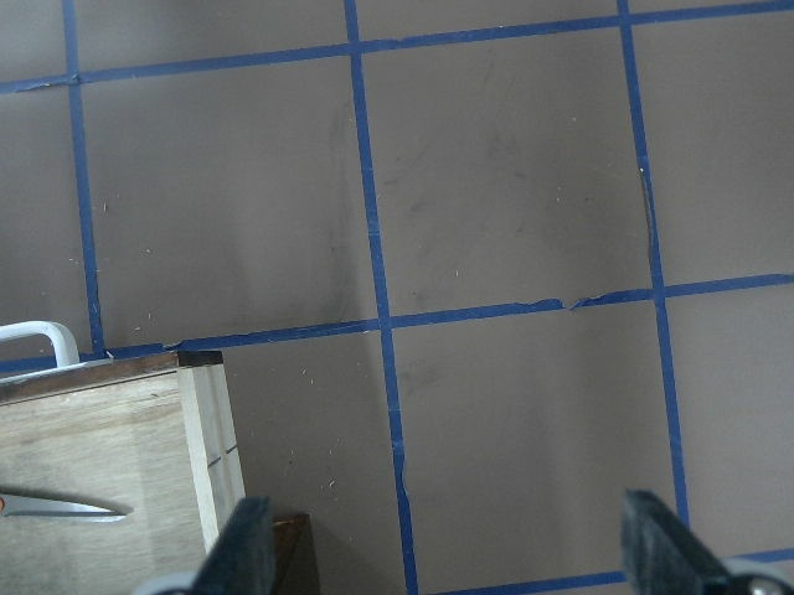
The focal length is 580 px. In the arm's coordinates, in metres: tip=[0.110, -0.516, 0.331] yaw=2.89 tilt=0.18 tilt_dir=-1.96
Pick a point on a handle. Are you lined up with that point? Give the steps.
Handle: at (62, 337)
Where the gripper would land: (409, 398)
Offset right in the image: about -0.204 m
Offset up in the image: about 0.054 m
Image right, in the arm's axes = (cos(yaw), sin(yaw)) = (cos(2.89), sin(2.89)) = (-0.969, 0.249)
Image up, in the arm's axes = (-sin(yaw), cos(yaw)) = (-0.249, -0.969)
Move = offset right * image right + offset up * image up = -0.204 * (-0.969, 0.249) + 0.054 * (-0.249, -0.969) = (0.184, -0.103) m
Target = tip + move = (0.110, -0.516) + (0.184, -0.103) = (0.294, -0.619) m
Length of the move = sqrt(0.184^2 + (-0.103)^2) = 0.211 m
Lined up (within 0.02 m)? 0.211 >= 0.02, so no
